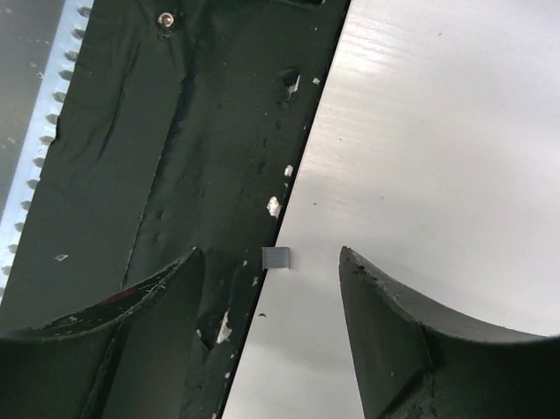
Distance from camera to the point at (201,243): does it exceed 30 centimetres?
No.
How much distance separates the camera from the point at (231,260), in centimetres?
That's 16.4 centimetres.
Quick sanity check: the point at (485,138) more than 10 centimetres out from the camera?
Yes.
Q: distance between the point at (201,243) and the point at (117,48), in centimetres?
Best guess: 10.1 centimetres.
